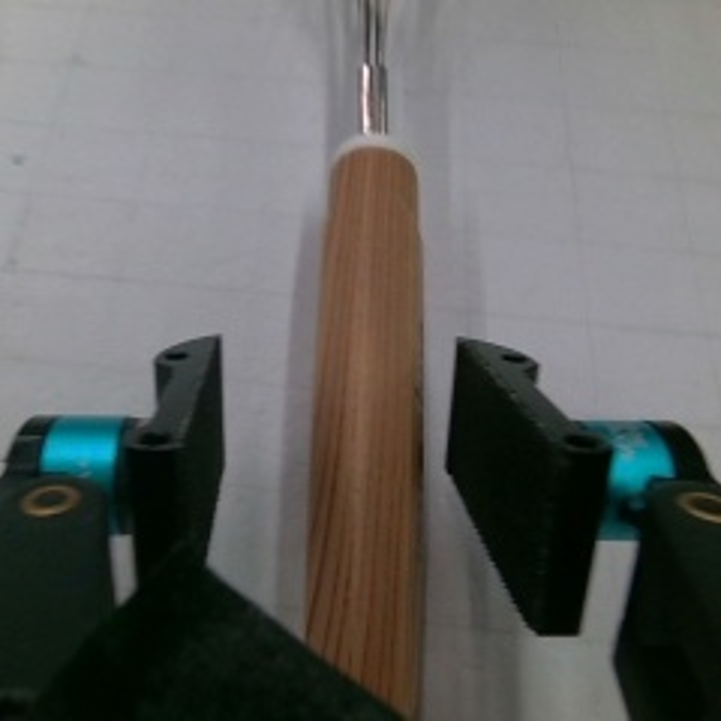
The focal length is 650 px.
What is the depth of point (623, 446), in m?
0.08
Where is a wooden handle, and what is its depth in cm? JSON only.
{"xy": [368, 425], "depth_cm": 10.1}
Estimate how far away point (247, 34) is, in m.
0.16
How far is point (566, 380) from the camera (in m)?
0.13
